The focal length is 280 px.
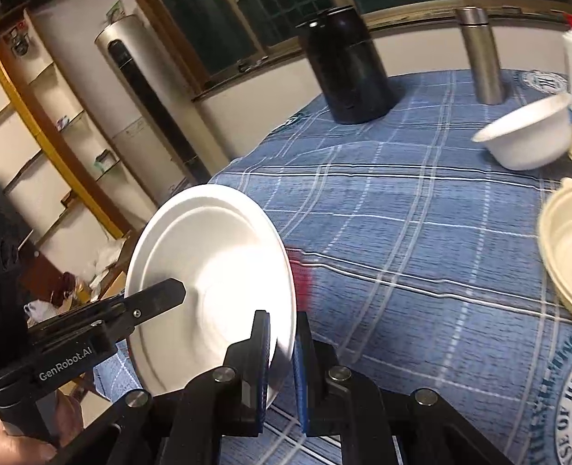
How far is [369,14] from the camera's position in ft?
3.618

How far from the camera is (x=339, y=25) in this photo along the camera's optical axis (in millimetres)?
396

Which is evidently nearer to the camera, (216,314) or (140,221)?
(216,314)

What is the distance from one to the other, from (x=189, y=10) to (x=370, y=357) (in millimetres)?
2310

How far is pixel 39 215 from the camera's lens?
1.442 m

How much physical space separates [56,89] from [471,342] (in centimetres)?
241.9

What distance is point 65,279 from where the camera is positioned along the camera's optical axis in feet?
5.132

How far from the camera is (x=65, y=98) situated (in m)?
1.417

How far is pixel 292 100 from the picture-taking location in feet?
5.476

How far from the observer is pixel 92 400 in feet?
3.932

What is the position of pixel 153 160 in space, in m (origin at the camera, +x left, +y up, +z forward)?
(1.053, 0.590, 2.044)

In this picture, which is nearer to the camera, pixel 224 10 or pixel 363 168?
pixel 363 168

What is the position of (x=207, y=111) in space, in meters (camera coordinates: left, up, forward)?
(0.628, 0.983, 2.096)

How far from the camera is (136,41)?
56.30 inches

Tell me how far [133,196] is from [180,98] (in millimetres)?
834

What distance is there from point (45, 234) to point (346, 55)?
2.137 m

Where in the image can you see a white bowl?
[527, 135]

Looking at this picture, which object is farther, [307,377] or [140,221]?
[140,221]
